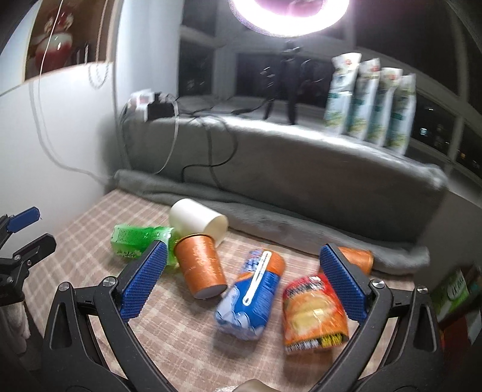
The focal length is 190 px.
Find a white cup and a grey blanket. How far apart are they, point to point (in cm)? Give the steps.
White cup: at (189, 216), depth ≈ 30.6 cm
Grey blanket: at (285, 228), depth ≈ 33.4 cm
Offset in the image plane ≈ 17.1 cm
Depth offset = 33.4 − 30.6 = 2.8 cm
Distance = √(offset in the image plane² + depth offset²) = √(17.1² + 2.8²) = 17.3 cm
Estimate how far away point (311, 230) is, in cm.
31.7
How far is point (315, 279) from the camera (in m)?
0.192
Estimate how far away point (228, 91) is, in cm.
102.6
